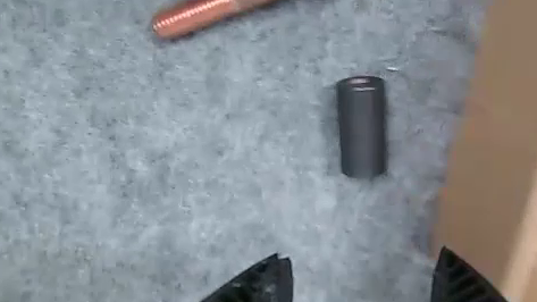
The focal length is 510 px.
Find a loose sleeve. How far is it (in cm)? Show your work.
Pixel: (362, 126)
Edges: (359, 76), (366, 179)
Apparent size = √((366 − 359)² + (179 − 76)²) = 103 px
Physical size ≈ 3.8 cm
Depth = focal length × physical size / apparent size = 510 × 3.8 / 103 = 18.8 cm
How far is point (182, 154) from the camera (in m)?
0.197
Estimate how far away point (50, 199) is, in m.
0.200
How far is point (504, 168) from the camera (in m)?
0.158
